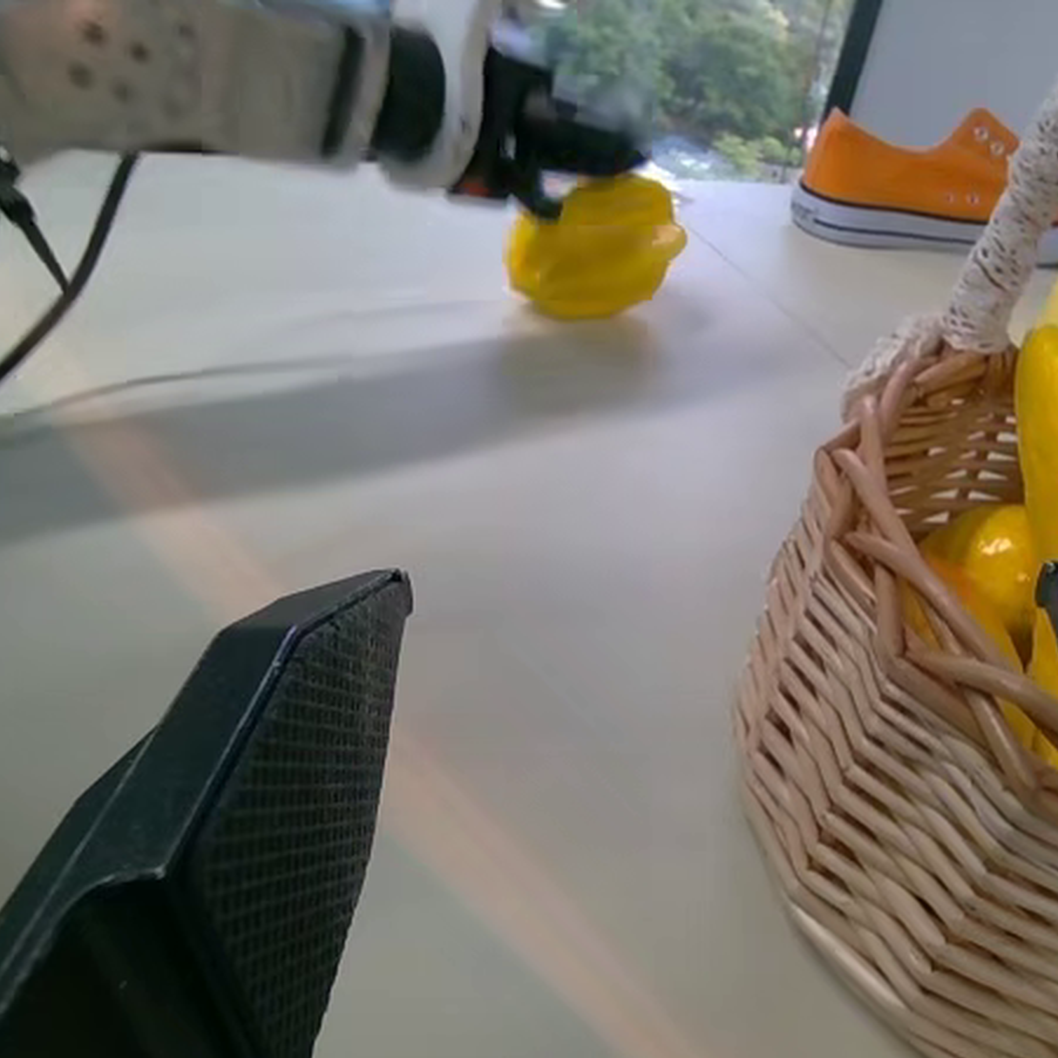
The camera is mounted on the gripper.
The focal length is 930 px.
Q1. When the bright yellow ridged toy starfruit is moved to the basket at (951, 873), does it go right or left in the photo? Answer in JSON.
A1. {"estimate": "right"}

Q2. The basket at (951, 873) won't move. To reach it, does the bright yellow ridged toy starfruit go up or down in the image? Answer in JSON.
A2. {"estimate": "down"}

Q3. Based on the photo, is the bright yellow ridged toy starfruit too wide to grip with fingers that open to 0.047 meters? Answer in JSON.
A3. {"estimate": true}

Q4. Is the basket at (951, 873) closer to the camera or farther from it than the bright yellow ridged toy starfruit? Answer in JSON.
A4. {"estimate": "closer"}

